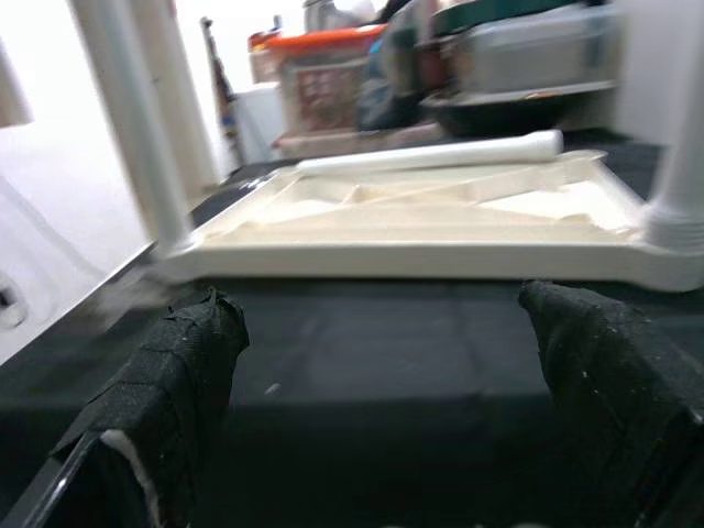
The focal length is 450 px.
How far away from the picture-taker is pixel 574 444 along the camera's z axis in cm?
8.2

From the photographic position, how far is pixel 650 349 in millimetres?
68

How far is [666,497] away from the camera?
0.06 meters

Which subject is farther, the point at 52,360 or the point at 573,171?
the point at 573,171

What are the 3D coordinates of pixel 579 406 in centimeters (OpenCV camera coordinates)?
(4.1, 2.7, 8.1)

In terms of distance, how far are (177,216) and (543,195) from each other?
43.3cm

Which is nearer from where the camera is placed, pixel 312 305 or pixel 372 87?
pixel 312 305

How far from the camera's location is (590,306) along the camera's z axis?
80mm

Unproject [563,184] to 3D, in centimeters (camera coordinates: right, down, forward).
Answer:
(26.2, -9.6, 56.1)

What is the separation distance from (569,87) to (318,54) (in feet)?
2.17

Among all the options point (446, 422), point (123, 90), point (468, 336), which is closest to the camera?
point (446, 422)

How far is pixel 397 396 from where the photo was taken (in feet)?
0.92

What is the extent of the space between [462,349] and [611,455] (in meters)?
0.25

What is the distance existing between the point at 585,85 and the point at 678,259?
687mm

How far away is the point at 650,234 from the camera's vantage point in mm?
353

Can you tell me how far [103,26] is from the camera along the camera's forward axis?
0.38 meters

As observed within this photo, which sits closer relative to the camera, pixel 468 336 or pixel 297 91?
pixel 468 336

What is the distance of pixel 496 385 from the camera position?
279mm

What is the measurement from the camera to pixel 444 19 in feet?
3.17

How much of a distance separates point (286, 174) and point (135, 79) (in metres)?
0.32

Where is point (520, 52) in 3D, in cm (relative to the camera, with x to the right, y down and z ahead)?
(33.0, -41.4, 88.7)

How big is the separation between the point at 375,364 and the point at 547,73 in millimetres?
836

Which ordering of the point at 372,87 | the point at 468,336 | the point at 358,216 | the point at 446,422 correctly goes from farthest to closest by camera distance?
the point at 372,87 > the point at 358,216 > the point at 468,336 > the point at 446,422
